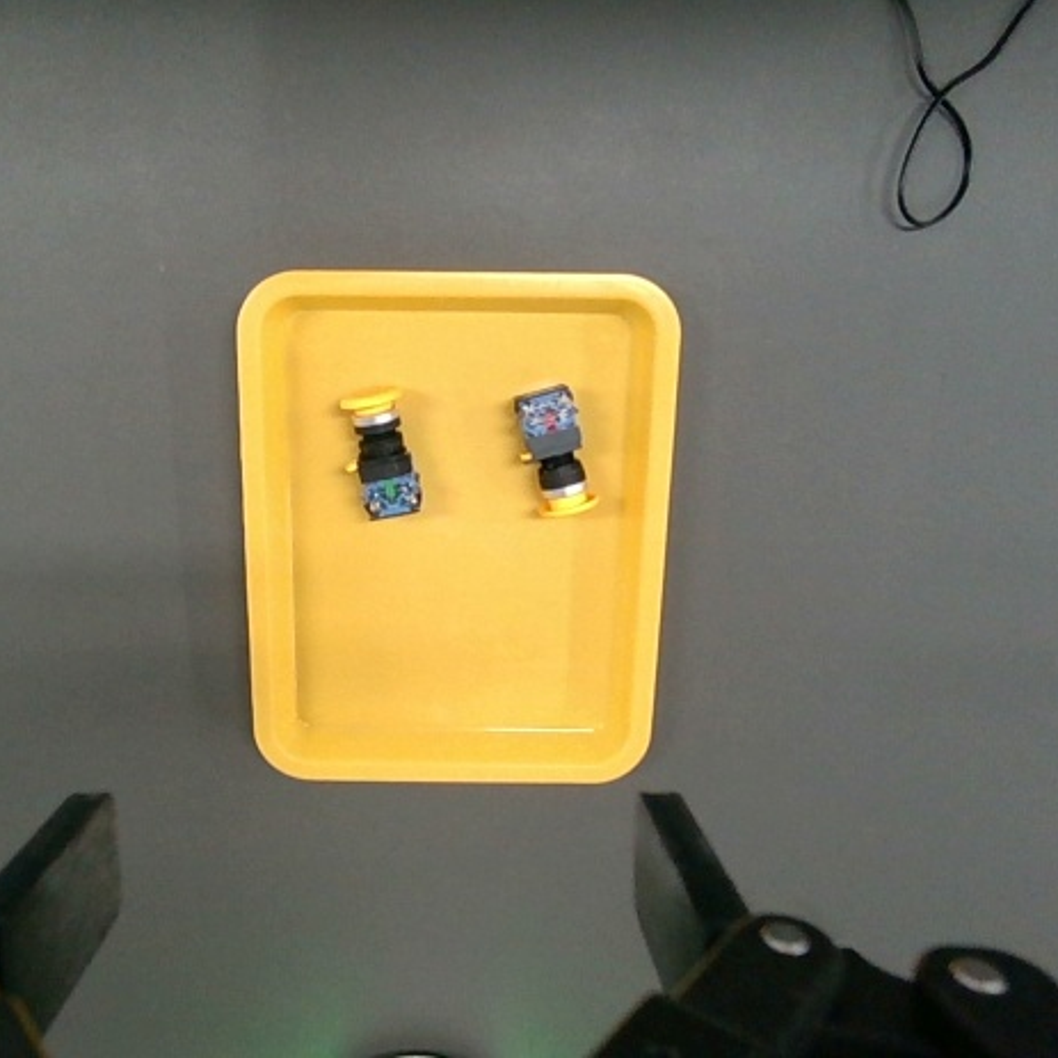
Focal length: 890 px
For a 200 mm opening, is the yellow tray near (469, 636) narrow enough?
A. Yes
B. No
B
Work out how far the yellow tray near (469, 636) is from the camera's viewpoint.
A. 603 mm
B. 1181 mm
A
